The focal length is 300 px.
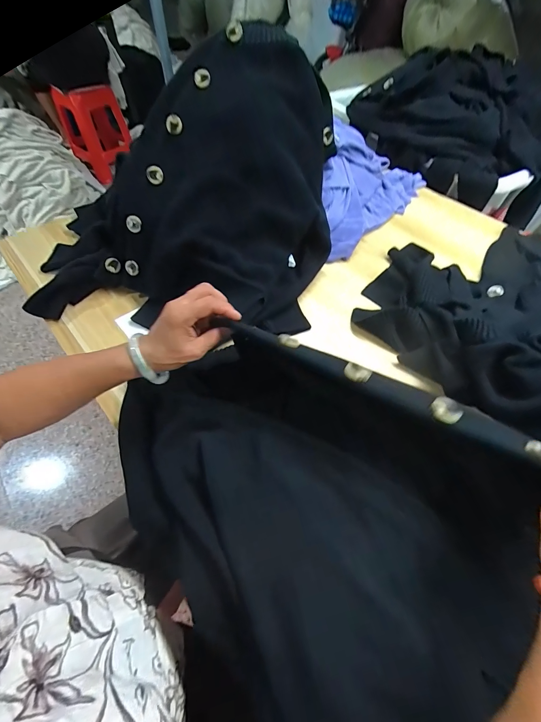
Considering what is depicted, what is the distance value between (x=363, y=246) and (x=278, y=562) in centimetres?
64.7

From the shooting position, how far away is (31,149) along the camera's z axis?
1.573m

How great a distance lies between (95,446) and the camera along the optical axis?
112.8 cm

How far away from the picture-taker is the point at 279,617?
0.978ft

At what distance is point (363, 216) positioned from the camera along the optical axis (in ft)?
2.257

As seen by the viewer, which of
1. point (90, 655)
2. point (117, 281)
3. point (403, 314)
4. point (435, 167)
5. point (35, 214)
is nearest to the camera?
point (90, 655)

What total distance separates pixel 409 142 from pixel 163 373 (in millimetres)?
939

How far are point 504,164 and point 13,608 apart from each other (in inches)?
47.84

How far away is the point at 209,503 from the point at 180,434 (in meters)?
0.099

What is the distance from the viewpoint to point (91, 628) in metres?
0.266

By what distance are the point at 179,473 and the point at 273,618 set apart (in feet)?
0.613

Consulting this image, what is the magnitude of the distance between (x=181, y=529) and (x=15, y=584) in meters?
0.151

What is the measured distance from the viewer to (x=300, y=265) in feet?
1.949

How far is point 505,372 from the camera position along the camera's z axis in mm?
420

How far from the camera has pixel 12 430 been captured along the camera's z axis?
346mm

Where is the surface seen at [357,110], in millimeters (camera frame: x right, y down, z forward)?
(285, -821, 980)

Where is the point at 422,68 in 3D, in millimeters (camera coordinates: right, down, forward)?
(440, -847, 867)

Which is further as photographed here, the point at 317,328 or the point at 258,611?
the point at 317,328

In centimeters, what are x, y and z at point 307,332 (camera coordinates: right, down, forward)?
(7.0, -5.4, 55.8)

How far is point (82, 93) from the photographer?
6.141 ft

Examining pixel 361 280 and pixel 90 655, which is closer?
pixel 90 655

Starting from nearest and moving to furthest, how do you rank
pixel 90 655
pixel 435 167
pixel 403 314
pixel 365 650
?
pixel 90 655 → pixel 365 650 → pixel 403 314 → pixel 435 167
